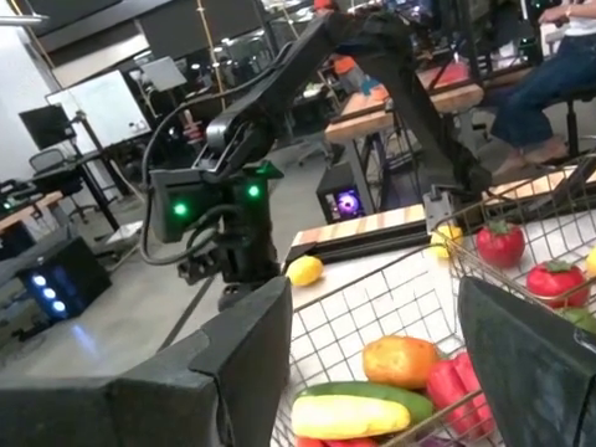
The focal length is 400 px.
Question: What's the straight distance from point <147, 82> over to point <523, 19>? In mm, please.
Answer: 3696

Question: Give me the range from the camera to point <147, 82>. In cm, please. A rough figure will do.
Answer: 450

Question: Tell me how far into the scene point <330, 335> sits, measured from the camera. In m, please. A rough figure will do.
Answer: 0.61

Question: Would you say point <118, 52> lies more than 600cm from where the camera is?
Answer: No

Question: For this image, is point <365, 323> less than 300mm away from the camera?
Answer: No

